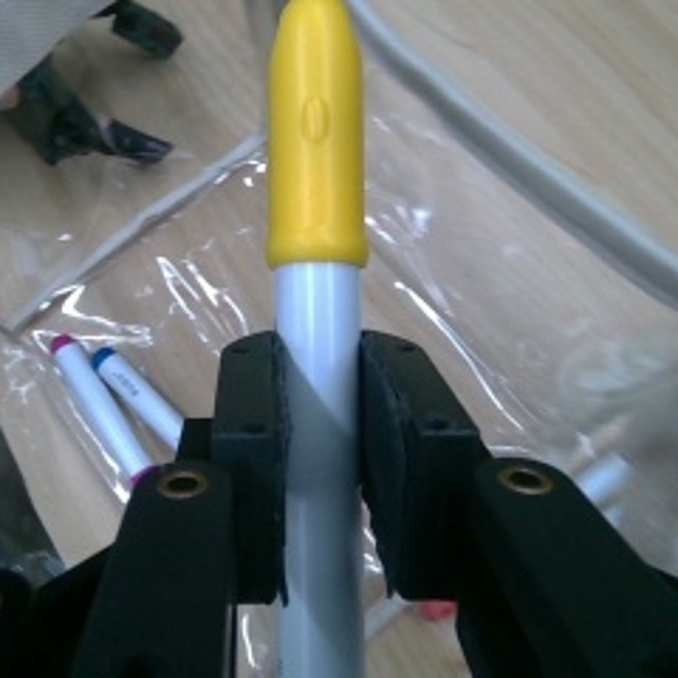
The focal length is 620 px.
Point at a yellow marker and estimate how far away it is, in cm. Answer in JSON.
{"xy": [314, 80], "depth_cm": 11.1}
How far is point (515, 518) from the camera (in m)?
0.064
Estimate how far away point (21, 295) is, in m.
0.354
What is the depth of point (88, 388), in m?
0.321
